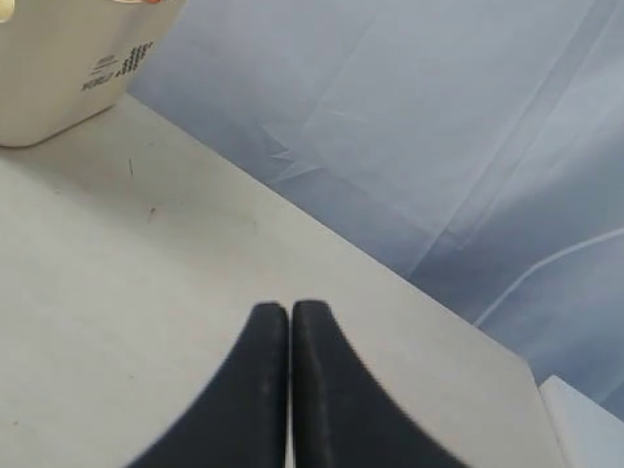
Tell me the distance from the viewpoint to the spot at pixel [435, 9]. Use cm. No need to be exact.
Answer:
Roughly 72 cm from the viewpoint.
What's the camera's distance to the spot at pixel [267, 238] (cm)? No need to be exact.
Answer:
It's about 61 cm away.
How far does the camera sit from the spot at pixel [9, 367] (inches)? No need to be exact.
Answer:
Around 13 in.
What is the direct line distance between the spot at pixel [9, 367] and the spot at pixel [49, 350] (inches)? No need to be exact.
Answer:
Roughly 1 in in a straight line.
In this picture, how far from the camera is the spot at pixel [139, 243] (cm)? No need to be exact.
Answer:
The depth is 48 cm.
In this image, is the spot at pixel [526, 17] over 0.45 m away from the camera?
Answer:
Yes
